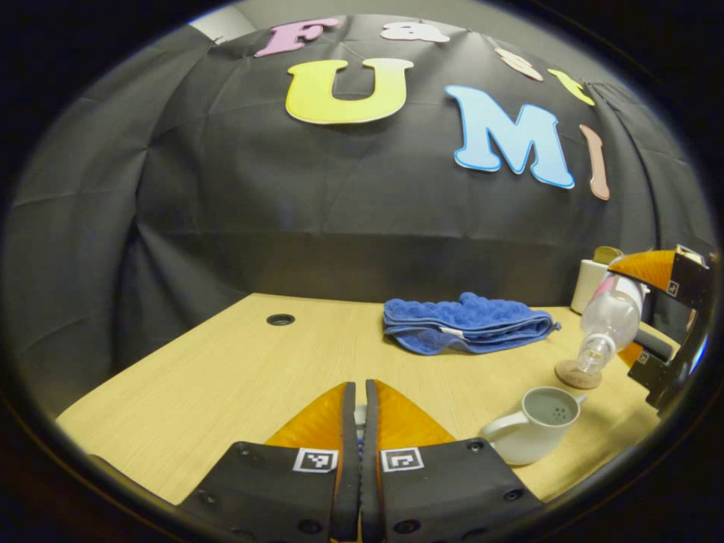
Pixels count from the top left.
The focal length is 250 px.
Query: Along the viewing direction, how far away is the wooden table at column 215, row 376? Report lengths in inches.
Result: 9.8
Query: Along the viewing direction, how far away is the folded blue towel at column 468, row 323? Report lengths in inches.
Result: 15.9
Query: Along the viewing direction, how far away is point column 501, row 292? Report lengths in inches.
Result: 21.9
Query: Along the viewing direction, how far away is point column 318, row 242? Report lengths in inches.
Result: 22.0
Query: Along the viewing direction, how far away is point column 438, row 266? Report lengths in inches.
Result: 21.7
